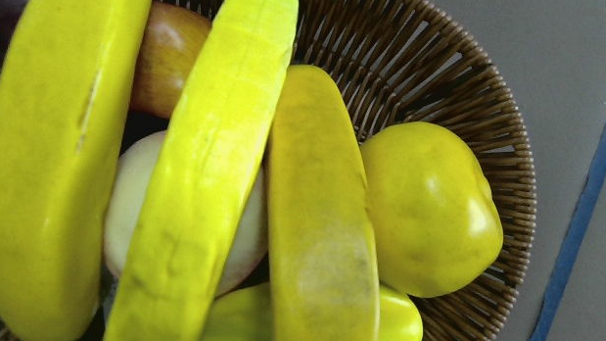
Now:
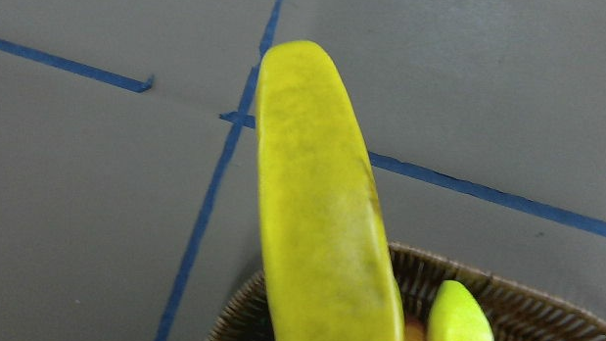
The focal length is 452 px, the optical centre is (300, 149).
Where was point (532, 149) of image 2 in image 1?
out of view
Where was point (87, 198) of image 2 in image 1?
out of view
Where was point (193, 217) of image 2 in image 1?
out of view
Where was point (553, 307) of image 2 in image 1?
out of view
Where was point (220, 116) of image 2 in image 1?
out of view
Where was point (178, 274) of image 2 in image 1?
out of view
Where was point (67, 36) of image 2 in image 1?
out of view
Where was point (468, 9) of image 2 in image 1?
out of view
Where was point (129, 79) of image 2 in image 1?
out of view
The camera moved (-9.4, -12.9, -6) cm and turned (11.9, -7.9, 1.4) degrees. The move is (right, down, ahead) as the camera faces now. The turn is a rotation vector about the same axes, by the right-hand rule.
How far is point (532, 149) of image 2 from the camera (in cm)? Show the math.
In image 1: out of view, so can't triangulate
Depth ≈ 33.8 cm
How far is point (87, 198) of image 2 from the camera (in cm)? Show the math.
In image 1: out of view, so can't triangulate
Depth ≈ 38.2 cm
